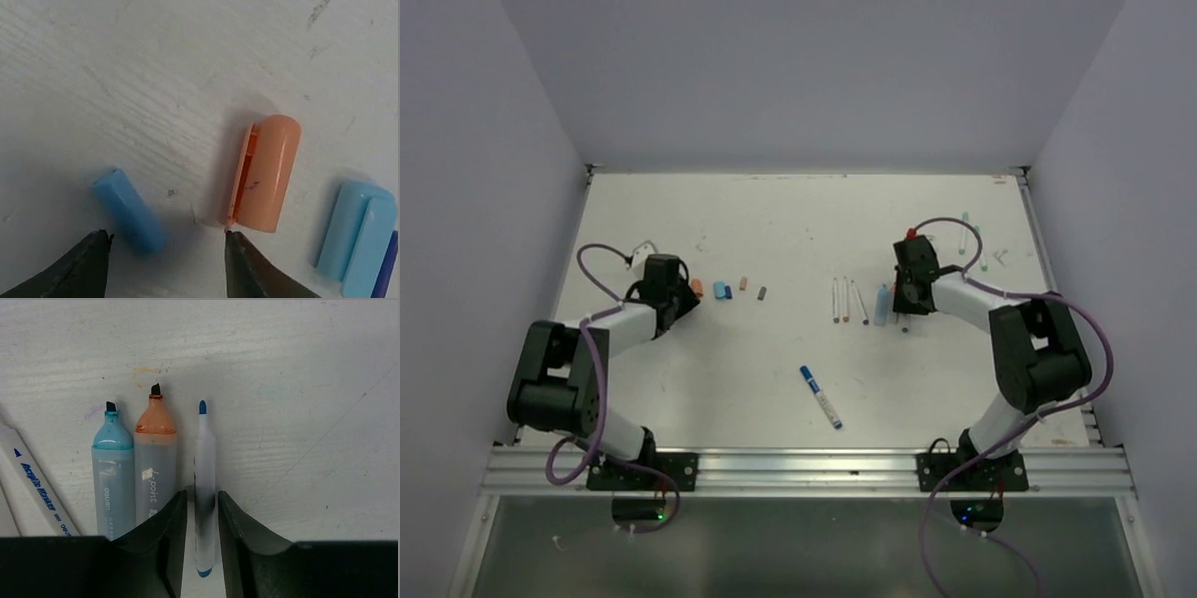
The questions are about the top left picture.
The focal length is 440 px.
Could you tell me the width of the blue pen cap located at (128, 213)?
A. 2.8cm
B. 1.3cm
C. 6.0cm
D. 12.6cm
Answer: B
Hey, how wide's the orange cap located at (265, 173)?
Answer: 1.8cm.
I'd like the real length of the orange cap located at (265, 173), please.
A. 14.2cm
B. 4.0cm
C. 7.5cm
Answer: B
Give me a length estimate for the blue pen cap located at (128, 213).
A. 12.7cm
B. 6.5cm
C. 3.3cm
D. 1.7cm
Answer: C
